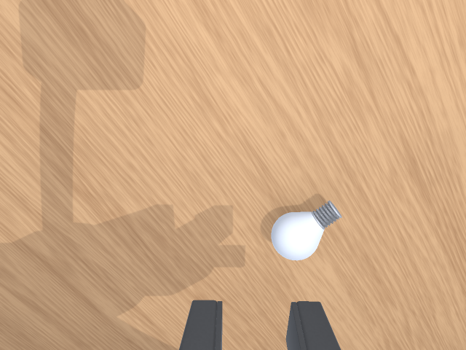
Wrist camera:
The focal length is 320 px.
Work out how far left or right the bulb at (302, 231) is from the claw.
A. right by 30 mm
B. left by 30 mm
A
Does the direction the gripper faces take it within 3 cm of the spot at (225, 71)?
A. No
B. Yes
A
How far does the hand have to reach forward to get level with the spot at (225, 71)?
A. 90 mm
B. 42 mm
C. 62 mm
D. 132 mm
A
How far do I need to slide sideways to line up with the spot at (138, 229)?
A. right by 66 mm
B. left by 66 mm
B
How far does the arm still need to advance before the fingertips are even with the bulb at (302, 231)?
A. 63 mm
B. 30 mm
A
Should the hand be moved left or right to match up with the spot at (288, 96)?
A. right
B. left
A
